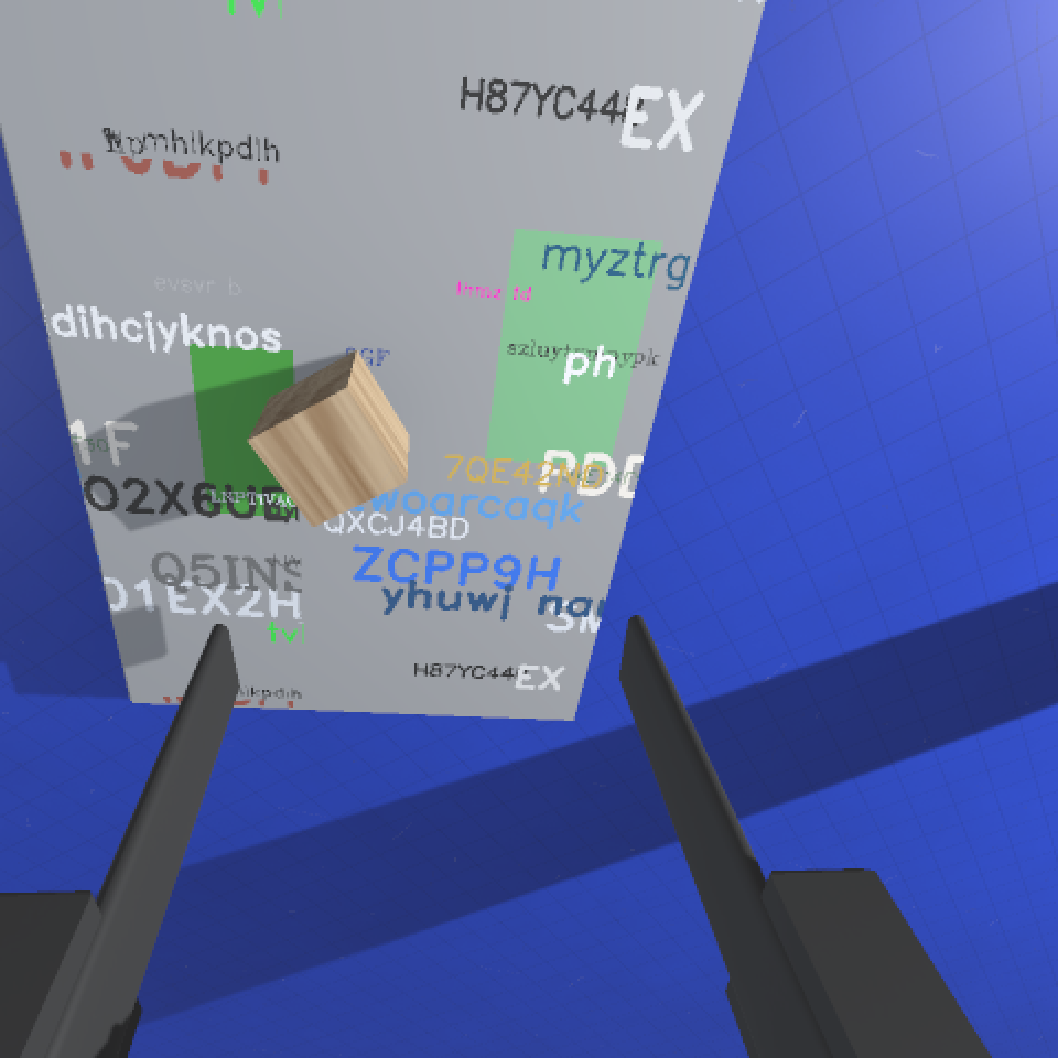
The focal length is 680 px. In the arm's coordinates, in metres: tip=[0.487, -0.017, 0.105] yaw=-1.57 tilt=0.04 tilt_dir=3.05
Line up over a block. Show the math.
Block: at (333, 439)
Spot straight below the gripper: (428, 511)
Offset right in the picture ≈ -0.020 m
Offset up in the picture ≈ 0.035 m
Picture right, in the arm's axes = (cos(yaw), sin(yaw)) = (cos(-1.57), sin(-1.57)) = (0.001, -1.000)
Picture up, in the arm's axes = (-sin(yaw), cos(yaw)) = (1.000, 0.001)
Move = offset right × picture right + offset up × picture up = -0.020 × (0.001, -1.000) + 0.035 × (1.000, 0.001) = (0.035, 0.020) m
Target = tip + move = (0.487, -0.017) + (0.035, 0.020) = (0.522, 0.003) m
Distance to move = √(0.035² + 0.020²) = 0.040 m
Lined up before moving (within 0.02 m)? 0.040 ≥ 0.02, so no
